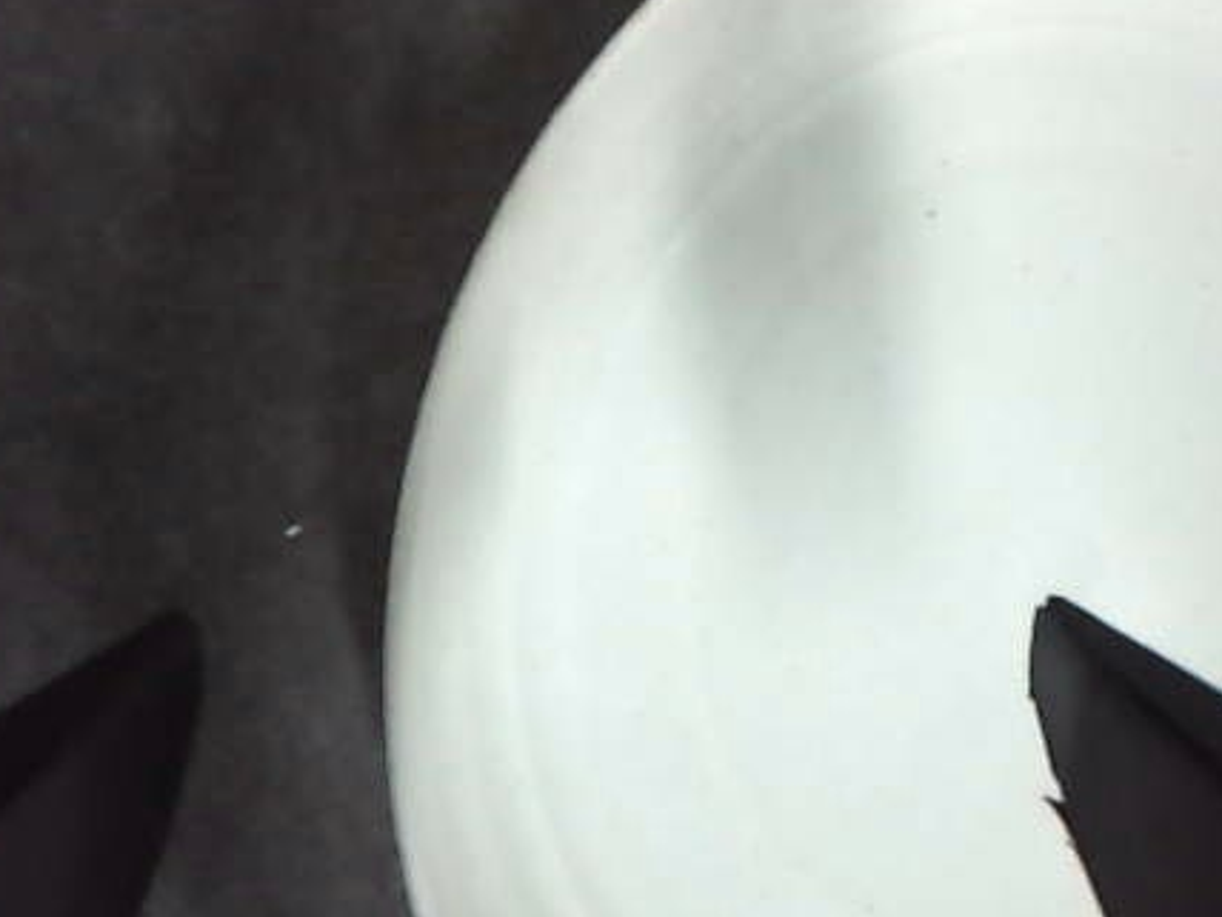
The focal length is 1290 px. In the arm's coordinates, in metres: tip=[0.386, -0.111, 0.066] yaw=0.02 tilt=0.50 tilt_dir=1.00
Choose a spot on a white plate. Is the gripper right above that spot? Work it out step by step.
White plate: at (1015, 235)
Going straight down, the gripper lands at: (550, 594)
Gap right in the picture ≈ 0.068 m
Gap up in the picture ≈ 0.046 m
Picture right, in the arm's axes = (cos(yaw), sin(yaw)) = (cos(0.02), sin(0.02)) = (1.000, 0.020)
Picture up, in the arm's axes = (-sin(yaw), cos(yaw)) = (-0.020, 1.000)
Move = gap right * picture right + gap up * picture up = 0.068 * (1.000, 0.020) + 0.046 * (-0.020, 1.000) = (0.067, 0.047) m
Goal = tip + move = (0.386, -0.111) + (0.067, 0.047) = (0.453, -0.064) m
Length of the move = sqrt(0.067^2 + 0.047^2) = 0.082 m
Lined up (within 0.02 m)? 0.082 >= 0.02, so no
